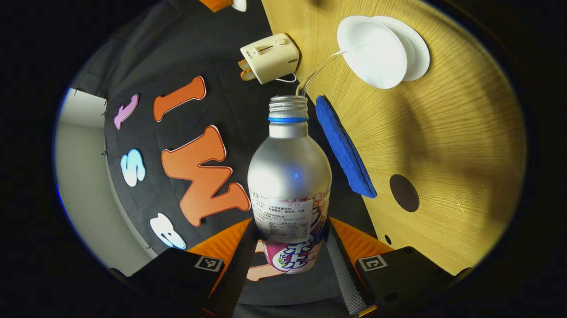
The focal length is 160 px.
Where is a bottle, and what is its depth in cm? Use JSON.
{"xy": [289, 167], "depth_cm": 9.2}
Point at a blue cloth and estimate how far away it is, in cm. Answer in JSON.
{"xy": [341, 144], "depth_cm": 39.1}
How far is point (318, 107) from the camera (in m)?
0.443
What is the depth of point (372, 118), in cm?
24.6
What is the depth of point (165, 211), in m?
0.492
